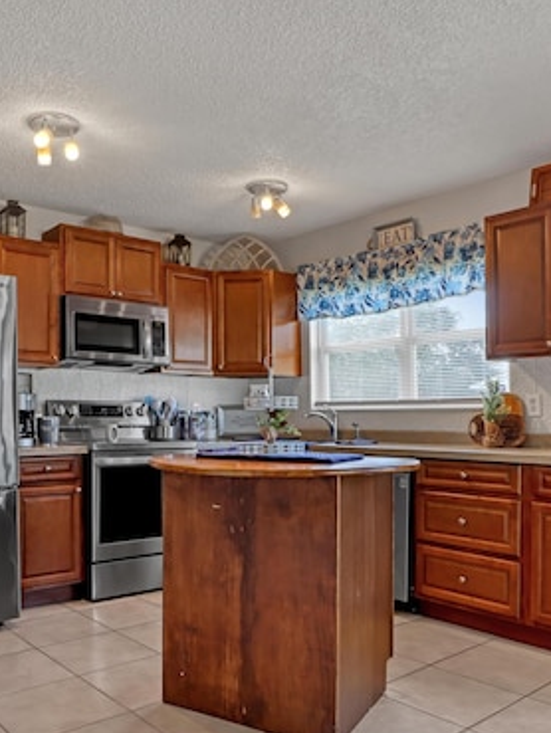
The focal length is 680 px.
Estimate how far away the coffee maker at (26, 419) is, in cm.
434.8
